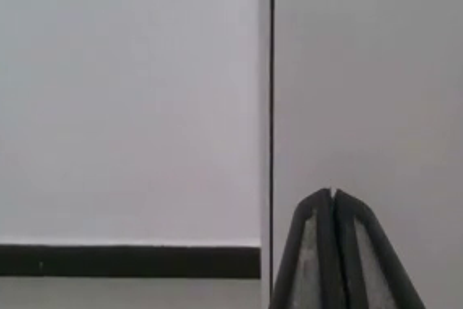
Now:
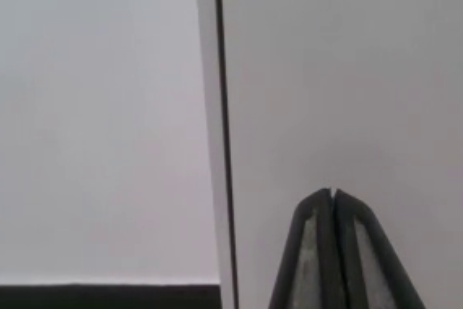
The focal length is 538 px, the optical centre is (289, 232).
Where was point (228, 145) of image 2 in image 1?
[278, 115]
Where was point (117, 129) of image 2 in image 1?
[169, 113]
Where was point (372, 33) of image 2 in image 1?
[376, 41]
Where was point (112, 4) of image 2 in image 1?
[172, 13]
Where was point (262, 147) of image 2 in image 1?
[301, 117]
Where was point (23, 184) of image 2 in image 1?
[89, 158]
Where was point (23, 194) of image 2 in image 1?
[88, 166]
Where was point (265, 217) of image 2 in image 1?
[301, 167]
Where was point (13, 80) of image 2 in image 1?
[89, 73]
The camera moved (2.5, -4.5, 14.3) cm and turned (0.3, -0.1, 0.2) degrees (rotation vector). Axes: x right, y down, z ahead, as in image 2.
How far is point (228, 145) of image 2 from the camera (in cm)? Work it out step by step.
Same point in image 1: (278, 115)
Lens distortion: small
With the camera's turn undone = (278, 115) rotated by (-0.3, 0.1, -0.2) degrees = (279, 118)
Shift in x = 279 − 228 = 51 px
Pixels from centre = 279 − 289 = -10 px
Depth = (focal length × move right − pixels from centre × move ahead) ÷ shift = (538 × 2.5 − (-10) × 14.3) ÷ 51 = (1345 − (-143)) ÷ 51 = 1488 ÷ 51 = 29.2 cm
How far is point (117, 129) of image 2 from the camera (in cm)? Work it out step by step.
Same point in image 1: (169, 113)
Lens distortion: small
With the camera's turn undone = (169, 113) rotated by (-0.3, 0.1, -0.2) degrees = (170, 116)
Shift in x = 170 − 117 = 53 px
Pixels from centre = 170 − 289 = -119 px
Depth = (focal length × move right − pixels from centre × move ahead) ÷ shift = (538 × 2.5 − (-119) × 14.3) ÷ 53 = (1345 − (-1701.7)) ÷ 53 = 3046.7 ÷ 53 = 57.5 cm
